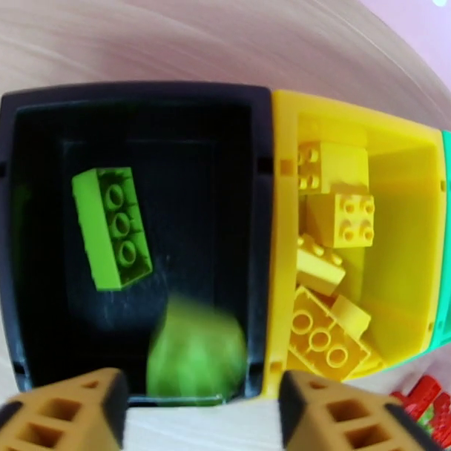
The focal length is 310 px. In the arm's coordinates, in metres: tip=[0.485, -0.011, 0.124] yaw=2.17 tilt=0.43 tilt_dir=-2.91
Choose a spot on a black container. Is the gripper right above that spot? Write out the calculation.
Black container: pixel (12, 222)
Where the gripper would land: (174, 292)
Error right in the picture ≈ -0.076 m
Error up in the picture ≈ 0.050 m
Picture right, in the arm's axes = (cos(yaw), sin(yaw)) = (cos(2.17), sin(2.17)) = (-0.564, 0.826)
Picture up, in the arm's axes = (-sin(yaw), cos(yaw)) = (-0.826, -0.564)
Move = error right · picture right + error up · picture up = -0.076 · (-0.564, 0.826) + 0.050 · (-0.826, -0.564) = (0.002, -0.091) m
New position = tip + move = (0.485, -0.011) + (0.002, -0.091) = (0.487, -0.102) m
Length of the move = √(0.002² + (-0.091)²) = 0.091 m
Lined up (within 0.02 m)? 0.091 ≥ 0.02, so no
